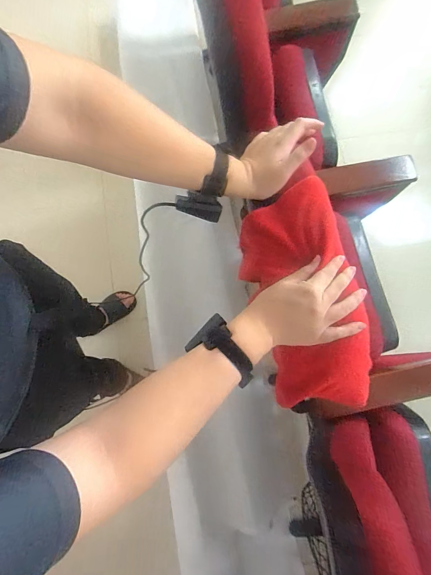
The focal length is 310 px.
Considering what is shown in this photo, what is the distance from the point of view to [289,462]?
152.5cm

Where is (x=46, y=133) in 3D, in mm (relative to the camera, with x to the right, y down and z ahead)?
(-168, -153, 306)

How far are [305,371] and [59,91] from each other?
452 mm

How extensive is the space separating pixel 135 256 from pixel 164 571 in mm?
1348

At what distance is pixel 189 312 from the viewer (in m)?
1.58

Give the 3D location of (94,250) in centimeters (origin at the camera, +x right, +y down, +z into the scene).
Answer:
(-59.8, -18.3, 151.9)

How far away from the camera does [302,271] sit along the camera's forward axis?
1.418 ft

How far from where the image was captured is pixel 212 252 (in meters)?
1.56

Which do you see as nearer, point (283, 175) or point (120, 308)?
point (283, 175)

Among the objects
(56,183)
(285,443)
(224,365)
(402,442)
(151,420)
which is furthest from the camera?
(285,443)

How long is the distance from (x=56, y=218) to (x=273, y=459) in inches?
62.60

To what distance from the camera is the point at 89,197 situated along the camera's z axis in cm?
143.2

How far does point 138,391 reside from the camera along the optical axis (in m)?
0.35

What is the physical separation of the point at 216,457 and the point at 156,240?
3.865 feet

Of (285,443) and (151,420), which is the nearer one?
(151,420)

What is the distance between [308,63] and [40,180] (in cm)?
117.0

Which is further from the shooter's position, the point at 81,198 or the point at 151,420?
the point at 81,198

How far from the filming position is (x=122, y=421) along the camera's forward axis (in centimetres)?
32.6

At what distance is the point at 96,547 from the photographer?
4.204 ft

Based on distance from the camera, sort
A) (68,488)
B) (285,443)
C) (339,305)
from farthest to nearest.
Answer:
(285,443), (339,305), (68,488)

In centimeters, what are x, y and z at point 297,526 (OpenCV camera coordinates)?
(36.5, 106.5, 137.2)

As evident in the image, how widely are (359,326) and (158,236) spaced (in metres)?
1.29

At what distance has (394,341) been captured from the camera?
2.793 feet
